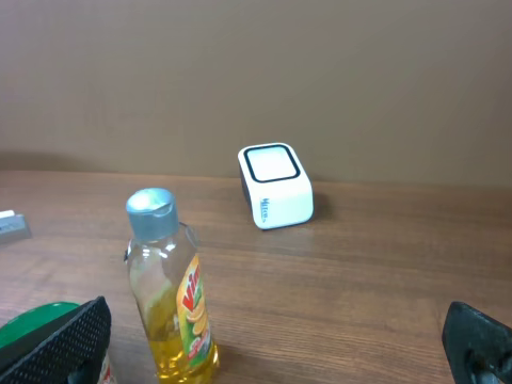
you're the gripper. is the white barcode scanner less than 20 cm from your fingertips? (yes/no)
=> no
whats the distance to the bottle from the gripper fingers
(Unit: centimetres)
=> 15.1
